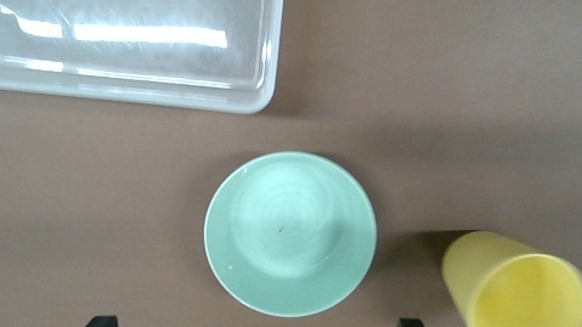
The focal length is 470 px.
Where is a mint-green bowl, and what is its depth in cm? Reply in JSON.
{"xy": [289, 223], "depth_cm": 37.3}
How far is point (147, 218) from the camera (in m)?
0.371
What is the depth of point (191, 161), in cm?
36.4
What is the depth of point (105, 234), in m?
0.373
